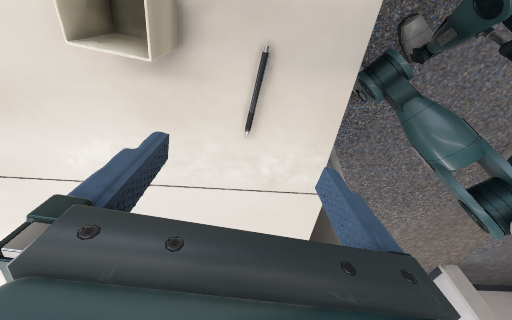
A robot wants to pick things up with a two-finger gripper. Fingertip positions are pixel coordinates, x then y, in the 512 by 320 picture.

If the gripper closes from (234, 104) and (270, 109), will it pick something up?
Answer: Yes

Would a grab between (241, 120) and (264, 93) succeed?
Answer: No

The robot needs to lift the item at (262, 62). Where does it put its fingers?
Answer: [[244, 88], [266, 102]]

